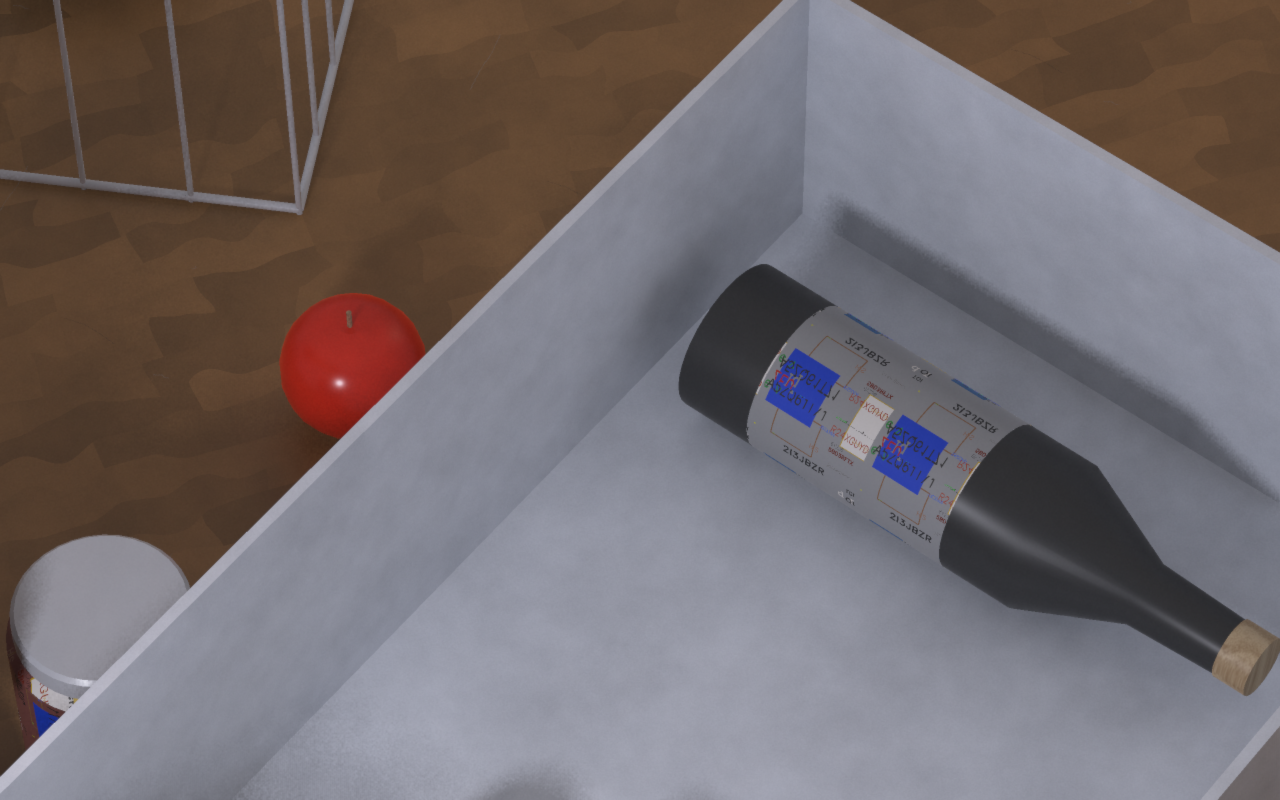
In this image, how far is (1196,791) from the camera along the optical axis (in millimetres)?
2320

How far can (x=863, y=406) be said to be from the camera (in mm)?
2356

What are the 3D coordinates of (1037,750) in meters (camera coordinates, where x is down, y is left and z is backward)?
(0.158, -0.179, -2.333)

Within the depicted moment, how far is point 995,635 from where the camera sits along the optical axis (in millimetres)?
2369

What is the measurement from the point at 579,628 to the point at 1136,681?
255mm

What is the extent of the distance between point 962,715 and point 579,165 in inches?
14.41

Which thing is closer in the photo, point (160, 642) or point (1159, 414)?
point (160, 642)

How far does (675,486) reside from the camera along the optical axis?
2419mm

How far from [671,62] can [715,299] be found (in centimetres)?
15.3

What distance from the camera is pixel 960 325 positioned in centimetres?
247.4

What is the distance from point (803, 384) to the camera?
2367 millimetres

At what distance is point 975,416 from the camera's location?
235.0 cm

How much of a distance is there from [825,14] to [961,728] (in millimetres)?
334

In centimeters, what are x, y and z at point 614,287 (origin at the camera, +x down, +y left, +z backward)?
(-5.2, 1.2, -237.4)

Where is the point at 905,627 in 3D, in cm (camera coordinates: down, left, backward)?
(10.4, -12.1, -237.2)

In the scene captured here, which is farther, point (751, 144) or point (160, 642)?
point (751, 144)

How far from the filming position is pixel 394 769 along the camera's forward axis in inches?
91.67

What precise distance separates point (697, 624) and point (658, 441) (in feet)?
0.343

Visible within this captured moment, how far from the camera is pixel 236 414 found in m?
2.449

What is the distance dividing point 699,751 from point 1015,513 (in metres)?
0.178
